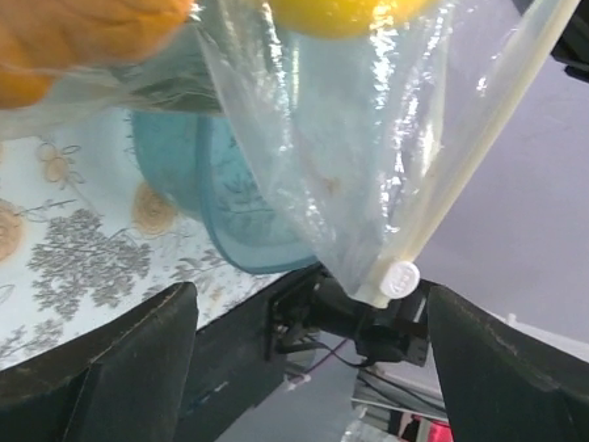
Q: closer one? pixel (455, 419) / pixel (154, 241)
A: pixel (455, 419)
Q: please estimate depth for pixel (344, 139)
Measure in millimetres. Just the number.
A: 162
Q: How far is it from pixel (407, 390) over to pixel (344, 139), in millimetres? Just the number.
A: 765
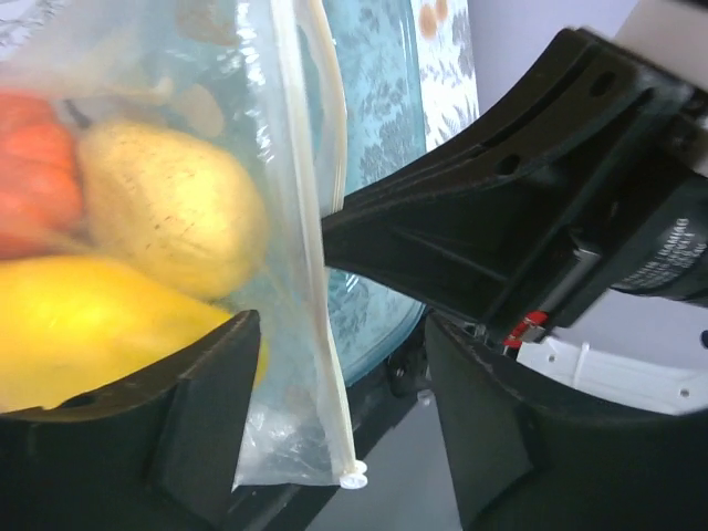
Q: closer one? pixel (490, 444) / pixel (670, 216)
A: pixel (490, 444)
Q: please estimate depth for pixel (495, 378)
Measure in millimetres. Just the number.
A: 87
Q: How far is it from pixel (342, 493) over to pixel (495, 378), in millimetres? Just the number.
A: 513
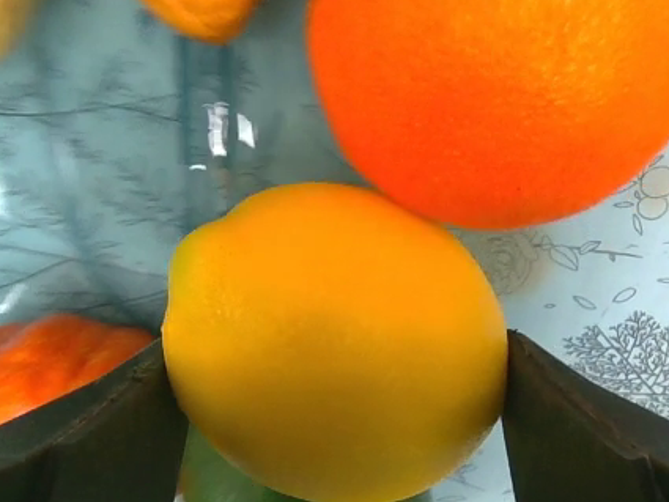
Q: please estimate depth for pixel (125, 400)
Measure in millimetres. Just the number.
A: 101
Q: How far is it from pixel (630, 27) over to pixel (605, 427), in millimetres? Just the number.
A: 59
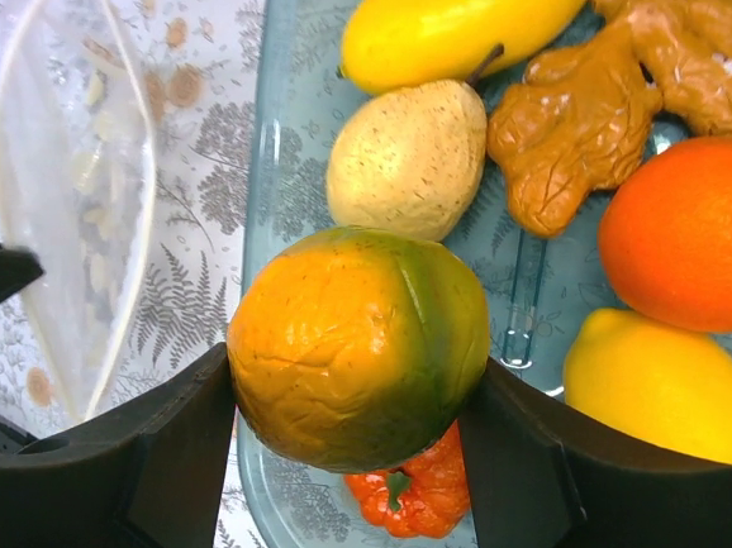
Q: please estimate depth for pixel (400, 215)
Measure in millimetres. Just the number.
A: 225
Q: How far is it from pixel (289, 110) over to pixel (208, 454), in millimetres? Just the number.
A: 260
